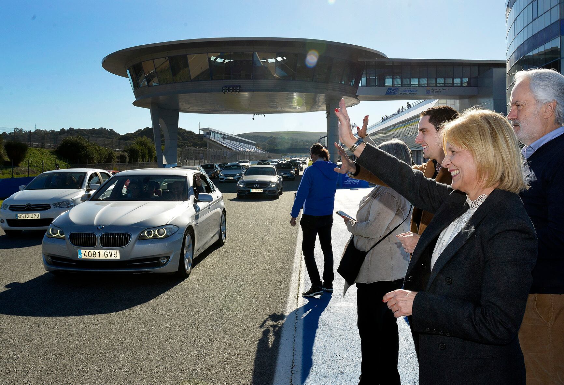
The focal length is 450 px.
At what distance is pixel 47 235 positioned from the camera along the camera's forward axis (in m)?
6.27

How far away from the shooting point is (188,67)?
3928cm

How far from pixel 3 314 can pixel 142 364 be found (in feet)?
7.45

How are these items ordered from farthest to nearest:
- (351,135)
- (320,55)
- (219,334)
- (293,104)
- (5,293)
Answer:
(293,104)
(320,55)
(5,293)
(219,334)
(351,135)

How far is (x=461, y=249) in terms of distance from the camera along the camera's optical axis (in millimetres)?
1765

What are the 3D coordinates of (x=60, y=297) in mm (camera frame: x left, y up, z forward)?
(2745, -1297, 5547)

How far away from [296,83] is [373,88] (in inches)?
603

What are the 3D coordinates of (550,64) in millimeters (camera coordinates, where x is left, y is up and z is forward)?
(-19076, 9081, 31906)

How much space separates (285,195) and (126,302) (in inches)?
701

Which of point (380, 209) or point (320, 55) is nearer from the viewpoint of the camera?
point (380, 209)

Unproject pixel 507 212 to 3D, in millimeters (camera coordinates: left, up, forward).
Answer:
(-863, -75, 1717)

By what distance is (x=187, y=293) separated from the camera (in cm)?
581

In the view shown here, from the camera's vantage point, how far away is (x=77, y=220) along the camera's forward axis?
6.25 meters

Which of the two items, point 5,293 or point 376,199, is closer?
point 376,199

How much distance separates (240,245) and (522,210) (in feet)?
25.2

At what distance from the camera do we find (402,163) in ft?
7.62

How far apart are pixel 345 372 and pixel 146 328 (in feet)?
6.87

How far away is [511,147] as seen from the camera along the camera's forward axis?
5.95ft

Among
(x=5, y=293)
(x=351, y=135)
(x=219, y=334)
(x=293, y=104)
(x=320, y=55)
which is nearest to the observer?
(x=351, y=135)

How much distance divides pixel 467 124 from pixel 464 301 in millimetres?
724

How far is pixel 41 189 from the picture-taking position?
1084 cm

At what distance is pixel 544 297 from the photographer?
7.45 ft

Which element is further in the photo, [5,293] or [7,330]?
[5,293]
